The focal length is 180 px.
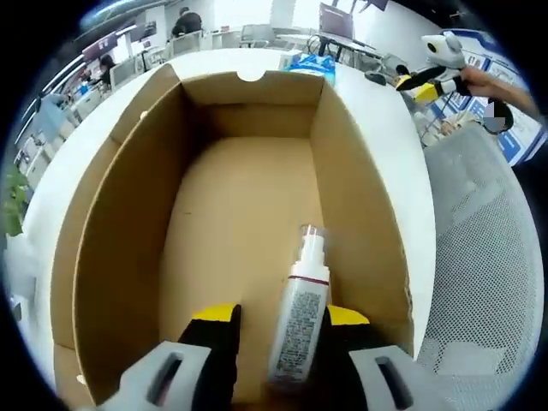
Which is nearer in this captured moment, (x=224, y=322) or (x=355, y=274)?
(x=224, y=322)

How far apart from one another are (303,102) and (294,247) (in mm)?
152

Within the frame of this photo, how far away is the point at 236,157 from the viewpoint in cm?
18.7

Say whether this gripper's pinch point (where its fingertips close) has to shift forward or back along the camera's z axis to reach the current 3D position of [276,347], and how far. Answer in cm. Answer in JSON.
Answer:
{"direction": "back", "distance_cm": 4.1}

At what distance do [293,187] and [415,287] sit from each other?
0.551 feet

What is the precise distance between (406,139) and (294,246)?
1.020 ft

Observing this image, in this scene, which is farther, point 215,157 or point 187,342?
point 215,157

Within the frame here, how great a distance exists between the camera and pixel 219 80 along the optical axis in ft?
0.426

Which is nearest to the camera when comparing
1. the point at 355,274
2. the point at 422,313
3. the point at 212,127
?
the point at 355,274

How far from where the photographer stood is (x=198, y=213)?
155 mm

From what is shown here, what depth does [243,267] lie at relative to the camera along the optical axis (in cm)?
13.9

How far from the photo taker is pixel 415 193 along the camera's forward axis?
0.199 m

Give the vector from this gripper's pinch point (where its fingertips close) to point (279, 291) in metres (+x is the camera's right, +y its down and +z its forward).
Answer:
(0.001, 0.002, 0.009)

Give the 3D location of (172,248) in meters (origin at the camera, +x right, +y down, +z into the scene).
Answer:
(-0.097, 0.023, 0.138)

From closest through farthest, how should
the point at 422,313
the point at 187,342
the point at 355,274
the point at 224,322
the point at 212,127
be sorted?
the point at 187,342 → the point at 224,322 → the point at 355,274 → the point at 422,313 → the point at 212,127

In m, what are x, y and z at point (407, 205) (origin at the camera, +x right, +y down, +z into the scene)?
(0.157, -0.023, 0.187)

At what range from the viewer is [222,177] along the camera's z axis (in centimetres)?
17.4

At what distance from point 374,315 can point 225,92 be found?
0.221 meters

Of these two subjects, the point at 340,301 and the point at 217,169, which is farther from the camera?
the point at 217,169

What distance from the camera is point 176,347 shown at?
0.161 ft

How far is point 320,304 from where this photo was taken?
0.325 feet

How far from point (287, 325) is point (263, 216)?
0.314 feet

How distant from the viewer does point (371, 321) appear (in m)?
0.078

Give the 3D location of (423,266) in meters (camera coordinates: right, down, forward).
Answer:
(0.159, 0.049, 0.153)

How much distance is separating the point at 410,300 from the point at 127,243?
160 mm

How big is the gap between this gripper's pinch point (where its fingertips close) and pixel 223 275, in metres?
0.046

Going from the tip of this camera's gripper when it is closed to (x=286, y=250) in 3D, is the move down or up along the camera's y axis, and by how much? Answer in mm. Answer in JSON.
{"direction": "up", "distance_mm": 28}
